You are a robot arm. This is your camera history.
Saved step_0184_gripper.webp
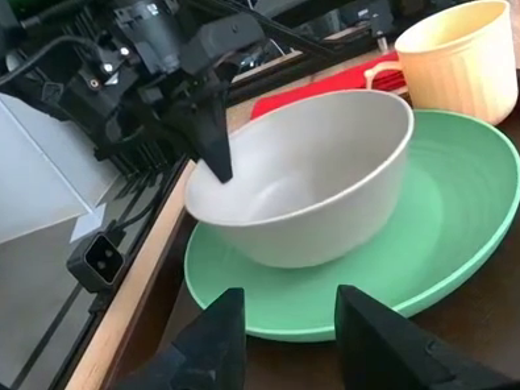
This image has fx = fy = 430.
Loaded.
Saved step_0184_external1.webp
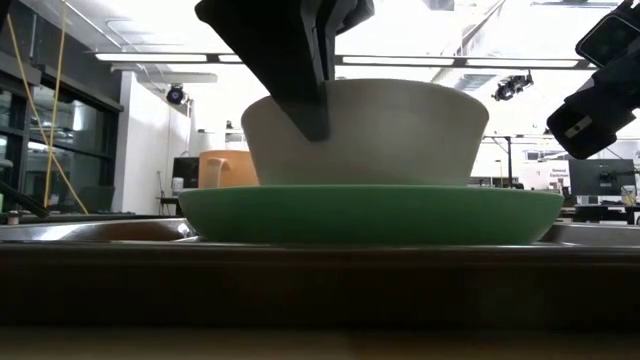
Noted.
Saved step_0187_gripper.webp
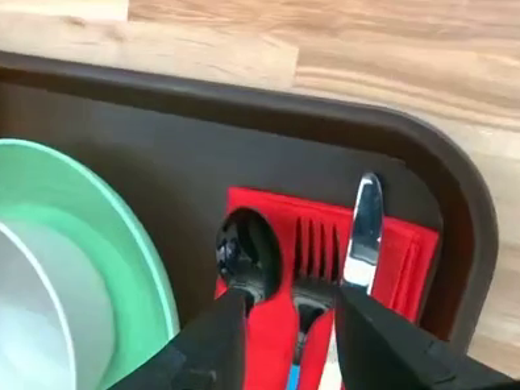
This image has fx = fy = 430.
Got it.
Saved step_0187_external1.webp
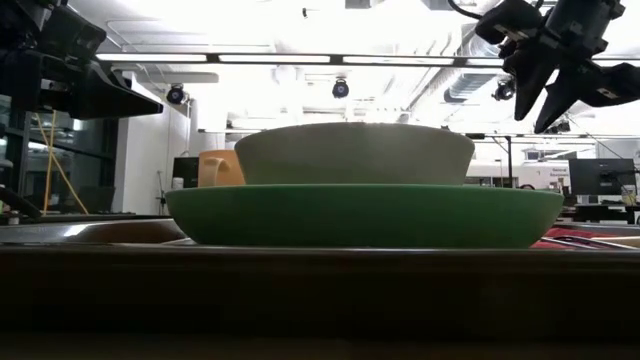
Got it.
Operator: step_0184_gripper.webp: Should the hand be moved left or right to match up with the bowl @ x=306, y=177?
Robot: Right, no doubt.
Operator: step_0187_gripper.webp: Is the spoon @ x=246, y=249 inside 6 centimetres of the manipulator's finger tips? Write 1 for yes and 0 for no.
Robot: 0
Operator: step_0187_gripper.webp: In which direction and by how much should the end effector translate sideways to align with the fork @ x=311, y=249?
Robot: It comes to 2.5 centimetres to the right.
